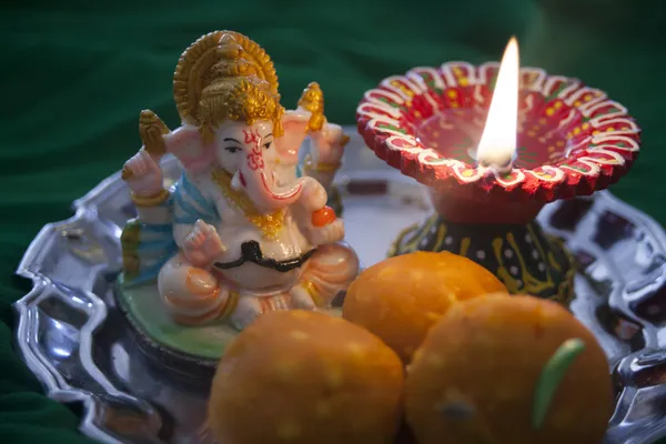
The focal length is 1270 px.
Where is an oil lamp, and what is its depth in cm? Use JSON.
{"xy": [498, 159], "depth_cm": 35.3}
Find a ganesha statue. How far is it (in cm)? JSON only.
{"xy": [238, 193], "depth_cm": 35.7}
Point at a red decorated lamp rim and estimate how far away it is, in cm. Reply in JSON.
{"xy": [472, 180], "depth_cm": 34.7}
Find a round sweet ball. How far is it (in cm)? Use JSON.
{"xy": [413, 295], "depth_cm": 30.3}
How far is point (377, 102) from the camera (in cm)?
38.9
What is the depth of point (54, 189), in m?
0.46
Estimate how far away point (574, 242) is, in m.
0.42
